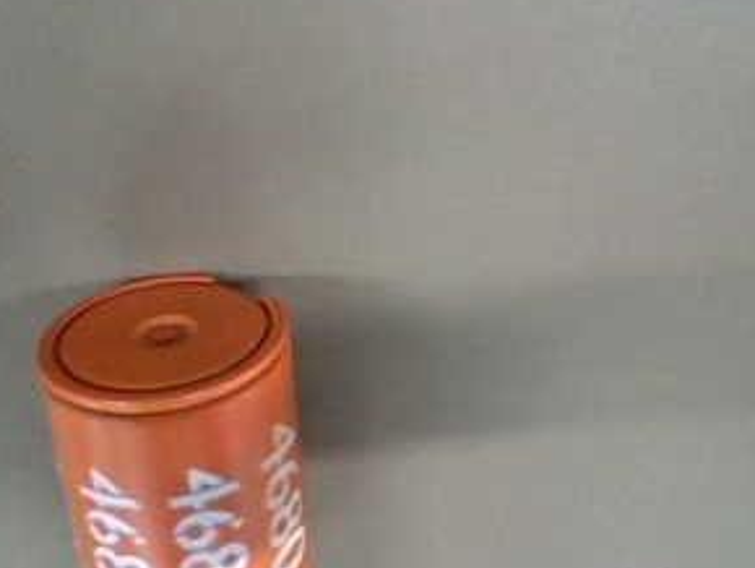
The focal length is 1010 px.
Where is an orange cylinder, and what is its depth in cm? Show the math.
Position in the image: (180, 504)
Edge pixels: (73, 518), (302, 485)
Apparent size = √((302 - 73)² + (518 - 485)²) = 231 px
Actual size ≈ 4.2 cm
Distance from the camera = focal length · actual size / apparent size = 1010 · 4.2 / 231 = 18.4 cm
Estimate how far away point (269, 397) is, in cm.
18.0
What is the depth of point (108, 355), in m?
0.180
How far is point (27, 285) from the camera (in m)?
0.202
